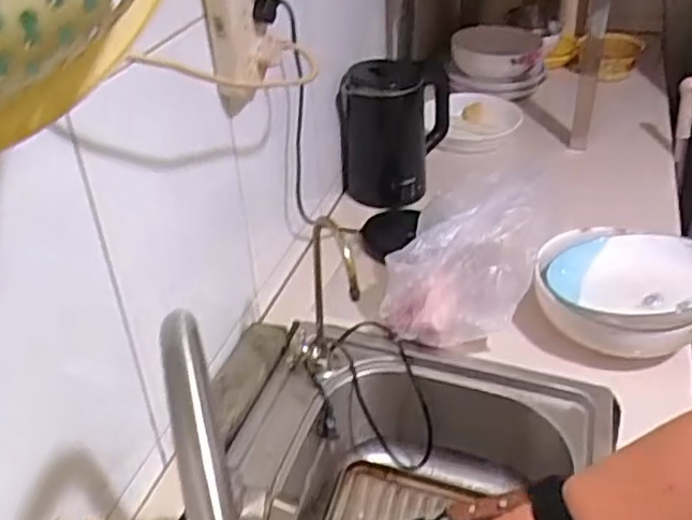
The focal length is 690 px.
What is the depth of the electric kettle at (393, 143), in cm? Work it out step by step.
Edge pixels: (393, 59), (393, 208)
Real size ≈ 24.8 cm
Size in the image = 208 - 59 = 149 px
Distance from the camera = focal length · real size / size in the image = 690 · 24.8 / 149 = 114.8 cm
